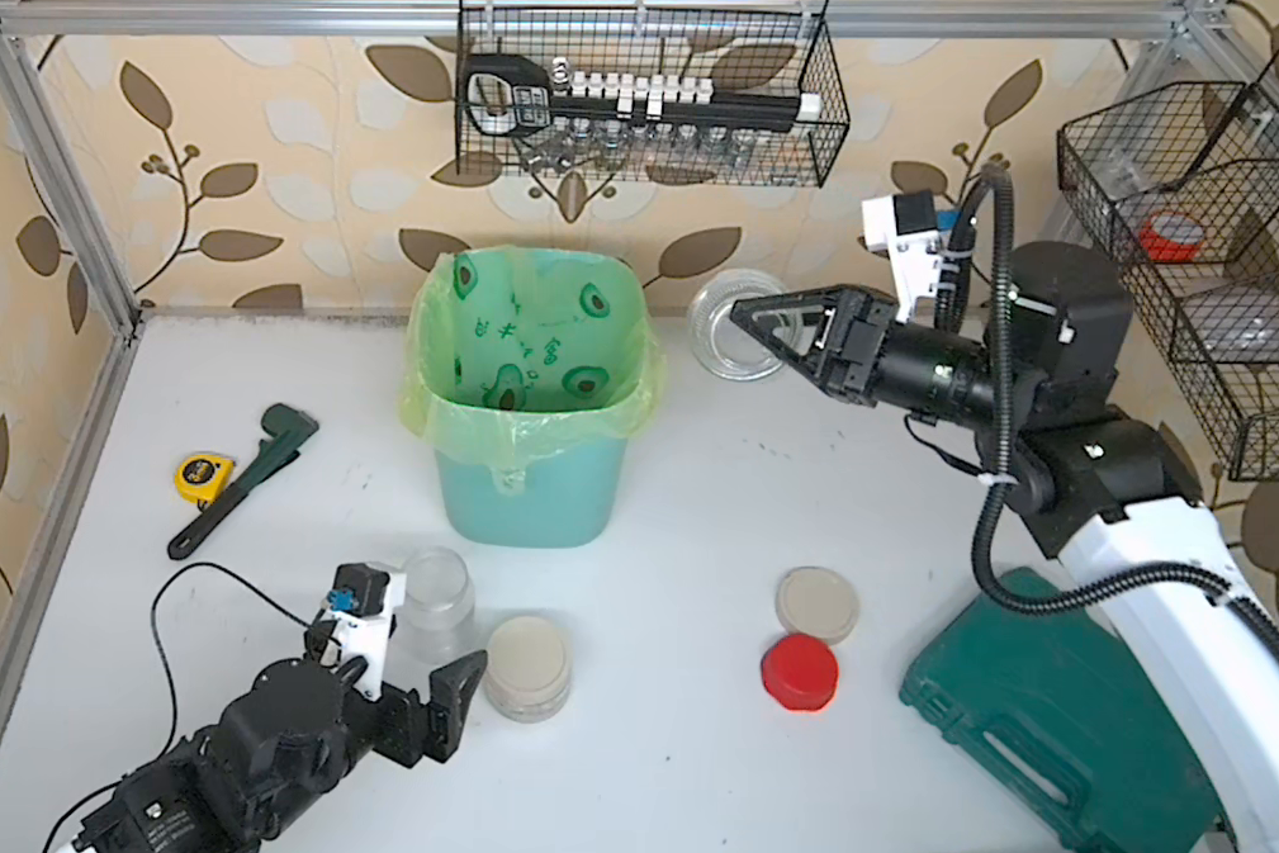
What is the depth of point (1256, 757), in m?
0.427
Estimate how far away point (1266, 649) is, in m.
0.448
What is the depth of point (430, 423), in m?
0.827
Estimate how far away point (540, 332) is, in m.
0.997
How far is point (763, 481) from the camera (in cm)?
108.1
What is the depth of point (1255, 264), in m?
0.818
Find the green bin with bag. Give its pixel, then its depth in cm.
(531, 370), 104.3 cm
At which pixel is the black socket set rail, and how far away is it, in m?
(506, 94), 0.854 m
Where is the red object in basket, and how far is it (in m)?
(1174, 236), 0.817 m
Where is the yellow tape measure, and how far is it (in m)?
(200, 477), 1.035 m
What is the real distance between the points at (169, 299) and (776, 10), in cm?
83.5
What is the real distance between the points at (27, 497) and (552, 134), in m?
0.707
